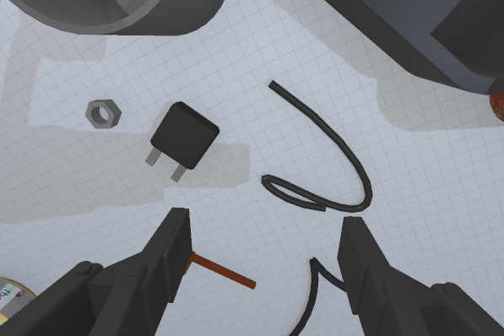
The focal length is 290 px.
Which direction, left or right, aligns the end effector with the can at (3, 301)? Left
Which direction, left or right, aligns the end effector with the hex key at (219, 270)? Left
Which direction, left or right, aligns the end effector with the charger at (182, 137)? Left
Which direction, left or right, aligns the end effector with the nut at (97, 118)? Left
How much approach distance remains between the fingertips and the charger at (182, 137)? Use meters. Around 0.080 meters
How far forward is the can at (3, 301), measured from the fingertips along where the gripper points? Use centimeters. Around 7.7 centimeters
